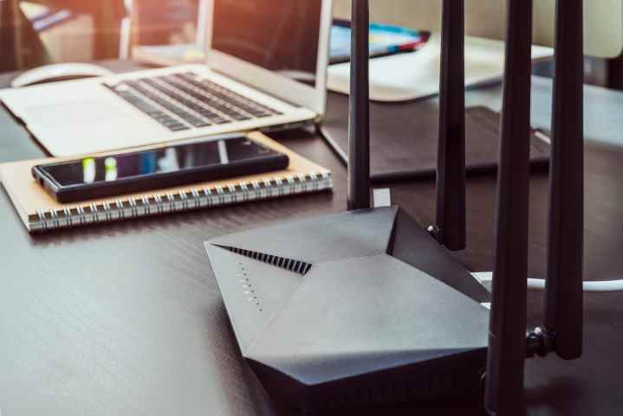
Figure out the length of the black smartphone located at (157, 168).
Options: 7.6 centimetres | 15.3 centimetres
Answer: 15.3 centimetres
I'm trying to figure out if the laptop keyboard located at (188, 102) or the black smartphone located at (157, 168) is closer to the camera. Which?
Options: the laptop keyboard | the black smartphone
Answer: the black smartphone
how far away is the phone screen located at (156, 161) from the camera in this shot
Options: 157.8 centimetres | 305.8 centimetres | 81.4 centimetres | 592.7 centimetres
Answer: 81.4 centimetres
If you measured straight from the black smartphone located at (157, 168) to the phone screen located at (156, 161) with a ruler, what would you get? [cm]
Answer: 1.2 centimetres
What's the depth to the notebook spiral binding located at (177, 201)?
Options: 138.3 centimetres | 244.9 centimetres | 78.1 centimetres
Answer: 78.1 centimetres
